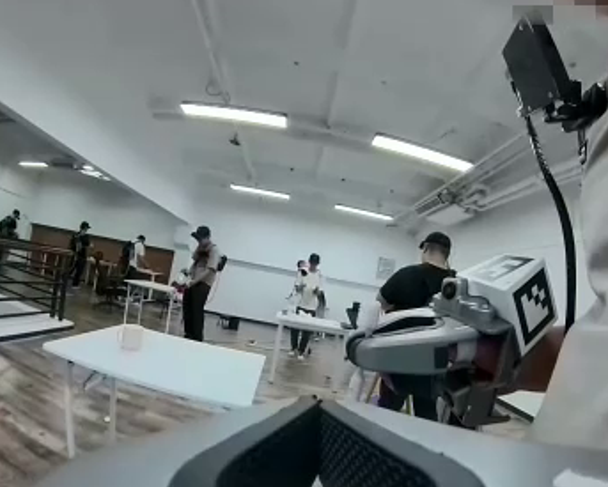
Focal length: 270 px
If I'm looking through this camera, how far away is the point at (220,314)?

5.85 meters

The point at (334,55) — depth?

2.71 meters

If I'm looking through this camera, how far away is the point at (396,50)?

2.45 meters

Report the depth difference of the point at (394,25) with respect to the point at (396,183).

-2.88 meters

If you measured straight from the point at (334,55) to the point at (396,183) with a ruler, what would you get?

2.91 meters

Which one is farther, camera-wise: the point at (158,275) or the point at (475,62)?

the point at (158,275)

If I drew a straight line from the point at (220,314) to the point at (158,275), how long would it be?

1.82 meters

